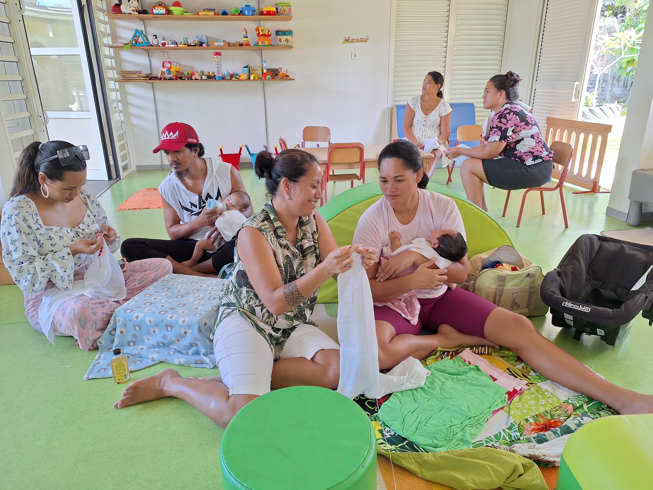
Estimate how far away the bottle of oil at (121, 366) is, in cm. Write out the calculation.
Edges: (117, 348), (122, 382)
True size ≈ 17.1 cm
Size in the image = √((122 - 117)² + (382 - 348)²) = 34 px
Focal length ≈ 430 px
Distance from the camera = focal length × true size / size in the image = 430 × 17.1 / 34 = 216.3 cm
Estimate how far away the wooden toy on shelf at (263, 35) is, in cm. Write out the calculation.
Edges: (263, 26), (263, 45)
True size ≈ 28.4 cm
Size in the image = 45 - 26 = 19 px
Distance from the camera = focal length × true size / size in the image = 430 × 28.4 / 19 = 642.7 cm
